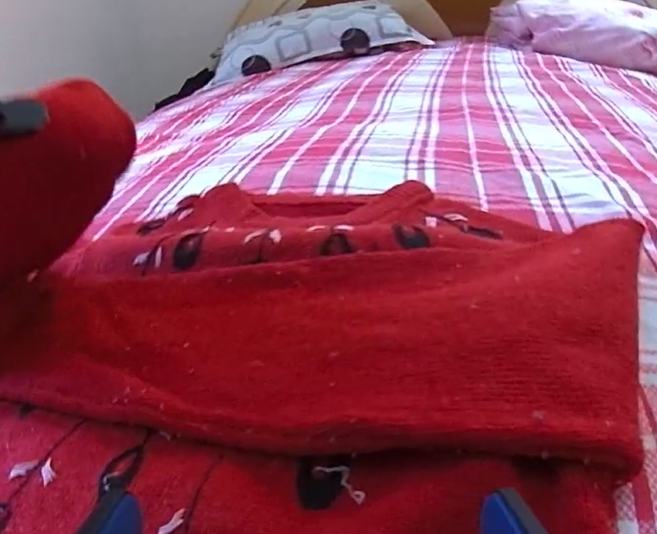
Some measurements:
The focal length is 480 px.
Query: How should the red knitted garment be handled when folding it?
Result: Gently, without pulling or snagging the knit
Query: between pixel [173, 511] and the sleeve at [30, 195] which is further from camera
Result: Of pixel [173, 511] and the sleeve at [30, 195], the more remote from the camera is the sleeve at [30, 195].
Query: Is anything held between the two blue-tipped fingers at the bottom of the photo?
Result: No, nothing is clearly held between the two blue-tipped fingers.
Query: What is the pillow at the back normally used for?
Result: It is normally used to support a person's head while resting or sleeping.
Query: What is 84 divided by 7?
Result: 84 divided by 7 is 12.
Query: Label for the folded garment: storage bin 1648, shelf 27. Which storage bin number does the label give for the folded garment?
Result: Bin 1648
Query: Tell me how far it is between pixel [173, 511] and the sleeve at [30, 195]. Use cm.
Result: In the real scene, pixel [173, 511] and the sleeve at [30, 195] are separated by 15.8 centimeters, point to point.
Query: At what distance from the camera does pixel [335, 470] appear? Use cm.
Result: In camera coordinates, pixel [335, 470] has a depth of 14.7 centimeters.
